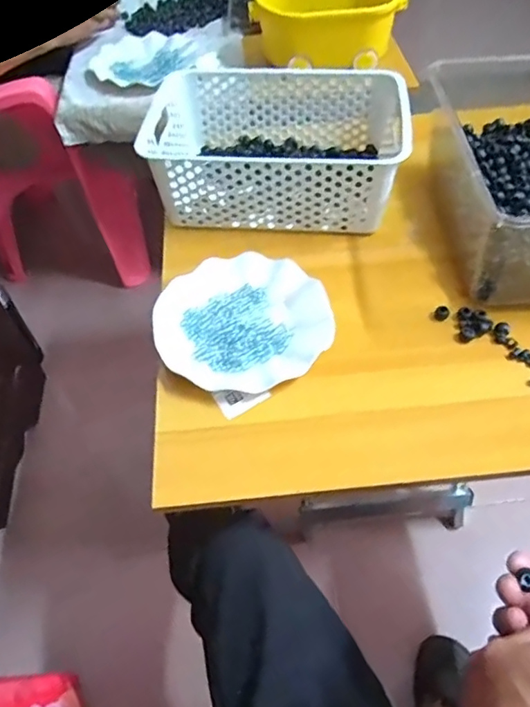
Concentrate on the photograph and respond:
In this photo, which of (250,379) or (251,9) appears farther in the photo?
(251,9)

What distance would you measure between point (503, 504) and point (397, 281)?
46.3 cm

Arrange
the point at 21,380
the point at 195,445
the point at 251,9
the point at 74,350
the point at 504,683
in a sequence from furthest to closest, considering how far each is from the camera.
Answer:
1. the point at 74,350
2. the point at 21,380
3. the point at 251,9
4. the point at 195,445
5. the point at 504,683

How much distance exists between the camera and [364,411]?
512 mm

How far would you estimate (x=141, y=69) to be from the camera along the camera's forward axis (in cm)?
92.3

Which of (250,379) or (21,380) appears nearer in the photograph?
(250,379)

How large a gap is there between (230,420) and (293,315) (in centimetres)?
13.7

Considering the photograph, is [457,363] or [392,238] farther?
[392,238]

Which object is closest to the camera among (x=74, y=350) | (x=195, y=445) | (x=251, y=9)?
(x=195, y=445)

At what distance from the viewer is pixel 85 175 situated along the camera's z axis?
42.26 inches

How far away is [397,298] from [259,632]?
0.37 metres

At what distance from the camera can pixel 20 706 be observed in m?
0.68

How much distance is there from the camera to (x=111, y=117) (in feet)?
2.87

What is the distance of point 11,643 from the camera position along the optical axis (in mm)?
878

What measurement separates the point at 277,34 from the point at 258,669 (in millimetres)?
893

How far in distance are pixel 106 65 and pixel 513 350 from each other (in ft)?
2.70

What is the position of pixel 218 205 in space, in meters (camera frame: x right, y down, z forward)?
(-0.057, -0.180, 0.647)

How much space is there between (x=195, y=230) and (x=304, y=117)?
0.747ft

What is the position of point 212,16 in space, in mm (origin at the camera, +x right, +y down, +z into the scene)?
(-105, -669, 1057)

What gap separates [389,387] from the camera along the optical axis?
532 mm

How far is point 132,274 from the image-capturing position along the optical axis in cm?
128.5

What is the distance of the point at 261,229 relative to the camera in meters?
0.67

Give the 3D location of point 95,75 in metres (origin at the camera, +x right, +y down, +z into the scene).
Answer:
(-0.289, -0.473, 0.905)
